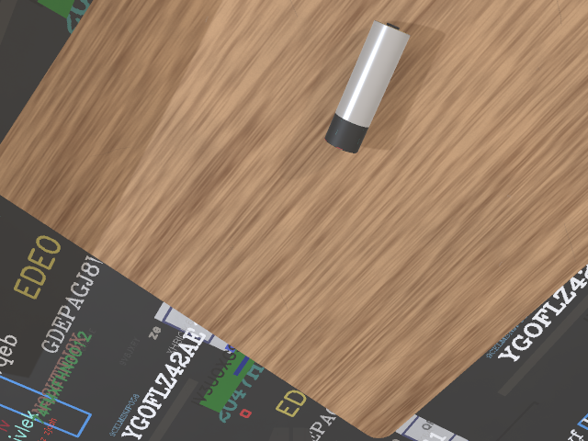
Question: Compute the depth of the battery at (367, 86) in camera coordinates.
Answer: 30.4 cm.

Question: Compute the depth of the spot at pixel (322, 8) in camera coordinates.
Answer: 30.8 cm.

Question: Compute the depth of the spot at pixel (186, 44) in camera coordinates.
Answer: 31.4 cm.

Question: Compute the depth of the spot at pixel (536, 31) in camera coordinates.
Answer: 31.4 cm.

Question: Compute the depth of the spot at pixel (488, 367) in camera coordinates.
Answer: 40.6 cm.

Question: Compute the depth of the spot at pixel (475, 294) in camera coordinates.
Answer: 38.1 cm.

